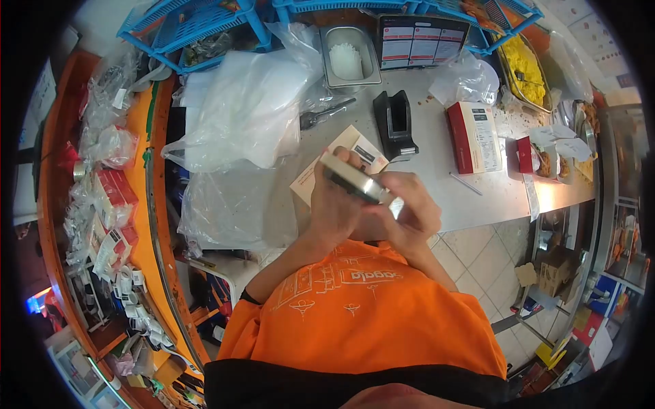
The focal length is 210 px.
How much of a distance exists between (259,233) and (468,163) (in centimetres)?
52.1

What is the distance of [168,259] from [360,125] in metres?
0.75

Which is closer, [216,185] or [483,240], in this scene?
[216,185]

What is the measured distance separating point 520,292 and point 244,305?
221.1cm

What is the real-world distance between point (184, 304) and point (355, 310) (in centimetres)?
74.0

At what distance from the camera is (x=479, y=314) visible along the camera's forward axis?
0.888ft

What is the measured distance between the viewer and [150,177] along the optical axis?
467mm

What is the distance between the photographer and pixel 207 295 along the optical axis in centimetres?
103.9

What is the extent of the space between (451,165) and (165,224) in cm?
89.9

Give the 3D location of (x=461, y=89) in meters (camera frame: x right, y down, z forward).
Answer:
(0.338, -0.312, 0.424)

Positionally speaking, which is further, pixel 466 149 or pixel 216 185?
pixel 216 185

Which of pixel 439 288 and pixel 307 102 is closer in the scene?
pixel 439 288

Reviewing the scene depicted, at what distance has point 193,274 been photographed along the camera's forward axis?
3.506 ft

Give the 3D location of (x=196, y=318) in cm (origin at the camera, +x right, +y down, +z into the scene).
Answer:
(-94.4, 77.0, 103.8)

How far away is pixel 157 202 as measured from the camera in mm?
509

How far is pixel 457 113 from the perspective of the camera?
1.358 ft

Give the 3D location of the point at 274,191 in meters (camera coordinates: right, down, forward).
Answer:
(-0.139, -0.031, 0.468)

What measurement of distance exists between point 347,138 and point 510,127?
1.756ft

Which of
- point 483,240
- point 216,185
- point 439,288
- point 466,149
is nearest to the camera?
point 439,288

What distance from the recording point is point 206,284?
105.1 cm

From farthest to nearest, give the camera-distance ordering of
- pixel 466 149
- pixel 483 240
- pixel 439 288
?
pixel 483 240 > pixel 466 149 > pixel 439 288

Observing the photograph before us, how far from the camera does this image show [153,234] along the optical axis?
492 millimetres

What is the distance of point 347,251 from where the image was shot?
338mm
